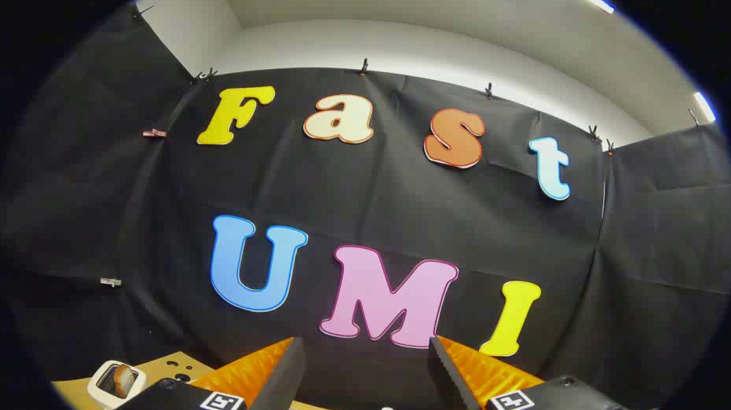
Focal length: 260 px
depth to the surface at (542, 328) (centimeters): 63.3
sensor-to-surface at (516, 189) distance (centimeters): 76.7
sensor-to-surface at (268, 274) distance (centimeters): 72.5
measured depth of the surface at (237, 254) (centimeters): 74.8
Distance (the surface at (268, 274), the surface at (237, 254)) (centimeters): 13.7
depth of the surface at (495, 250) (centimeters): 71.4
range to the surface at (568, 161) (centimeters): 79.3
